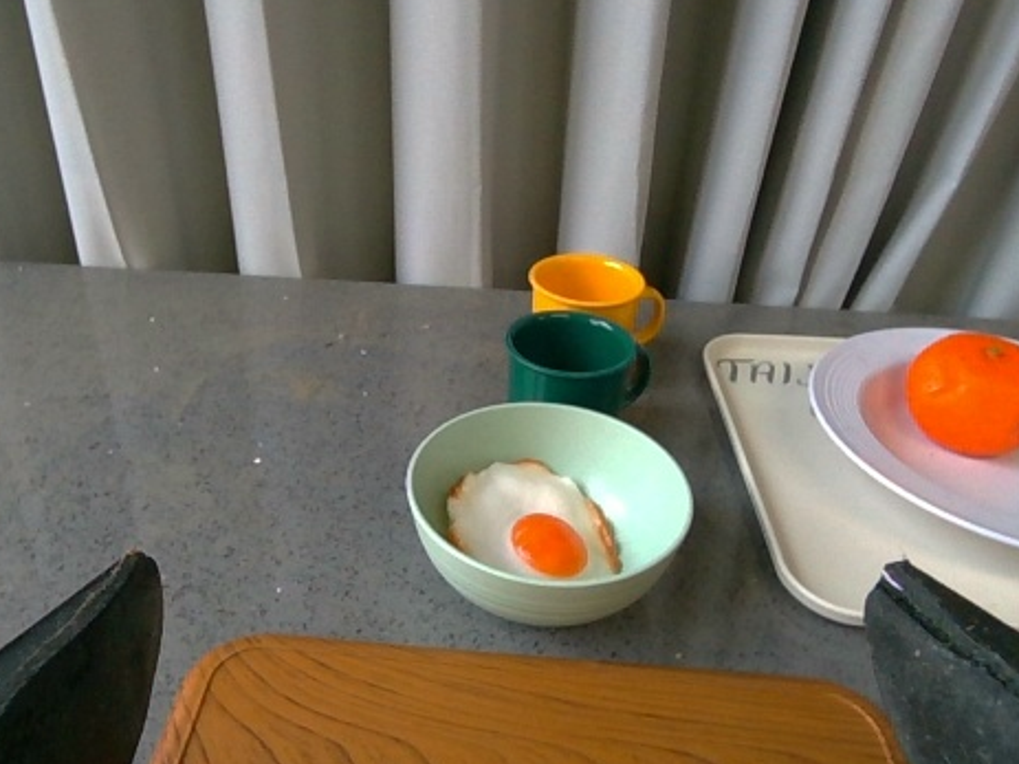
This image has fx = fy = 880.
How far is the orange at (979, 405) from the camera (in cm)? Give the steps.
Real span: about 7.2 cm
Edges: (979, 333), (979, 456)
Span in the image = 456 - 333 = 123 px
Depth = focal length * real span / span in the image = 880 * 7.2 / 123 = 51.5 cm
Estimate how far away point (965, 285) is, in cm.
70.2
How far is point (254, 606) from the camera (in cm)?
41.6
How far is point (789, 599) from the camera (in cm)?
42.6
